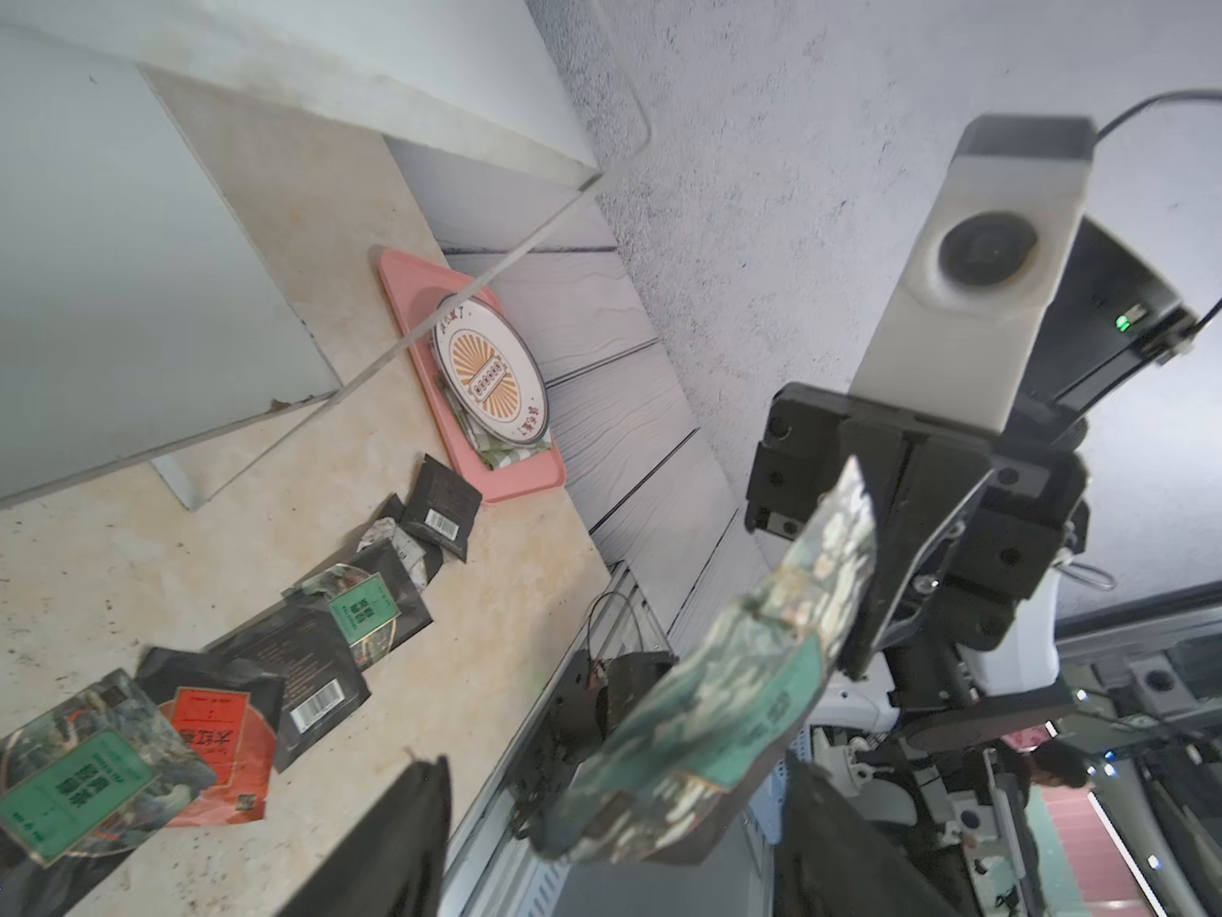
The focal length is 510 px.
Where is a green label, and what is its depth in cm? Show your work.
Location: (51, 810)
Edge pixels: (49, 764), (98, 824)
Size in pixels = √((98 - 49)² + (824 - 764)²) = 77 px
Real size ≈ 3.5 cm
Distance from the camera = focal length × real size / size in pixels = 510 × 3.5 / 77 = 23.2 cm
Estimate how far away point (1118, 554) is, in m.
0.674
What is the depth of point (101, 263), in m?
0.193
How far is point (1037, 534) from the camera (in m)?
0.177
